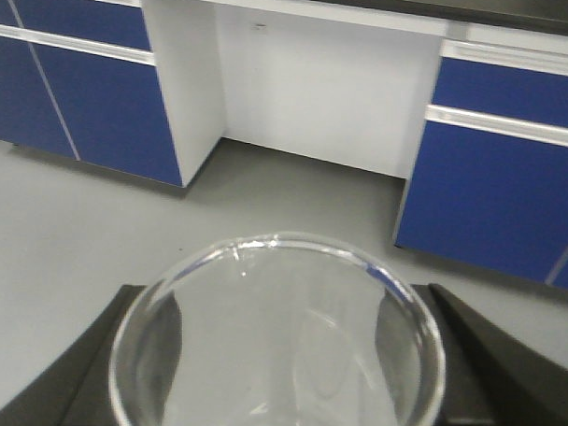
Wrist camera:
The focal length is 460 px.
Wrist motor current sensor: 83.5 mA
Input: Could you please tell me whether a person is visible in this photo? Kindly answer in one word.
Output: No
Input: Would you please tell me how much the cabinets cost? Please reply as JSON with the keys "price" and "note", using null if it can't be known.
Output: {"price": null, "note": "The price of the cabinets can't be told from the photo."}
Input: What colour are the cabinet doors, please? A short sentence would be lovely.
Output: The cabinet doors are blue.
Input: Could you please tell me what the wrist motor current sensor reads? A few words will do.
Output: It reads 83.5 mA.
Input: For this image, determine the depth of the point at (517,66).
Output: Roughly 0.85 m from the viewpoint.
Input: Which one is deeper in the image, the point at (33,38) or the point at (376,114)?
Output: the point at (376,114)
